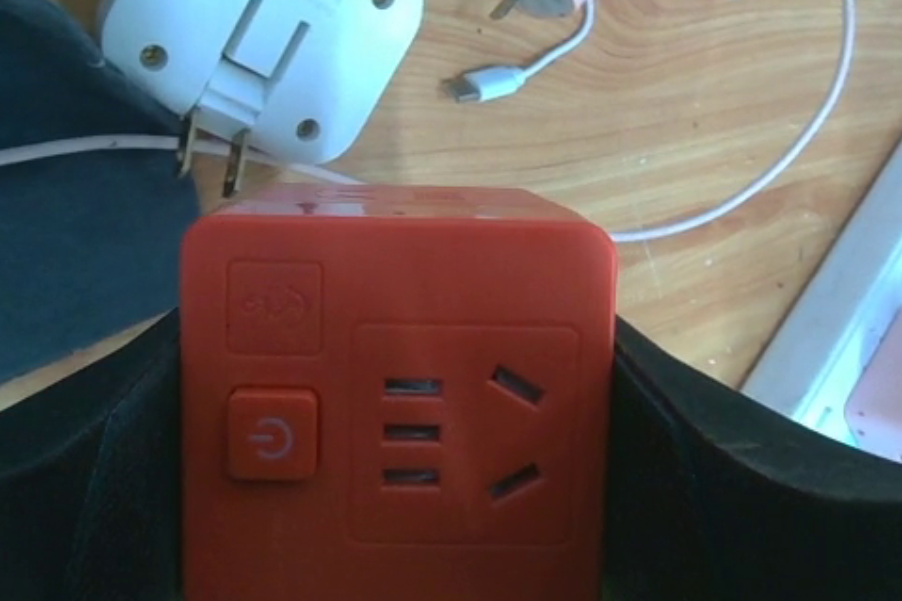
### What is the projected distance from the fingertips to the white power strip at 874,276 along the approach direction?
11.1 cm

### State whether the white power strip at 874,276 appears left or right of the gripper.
right

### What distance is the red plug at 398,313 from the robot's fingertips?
4.2 cm

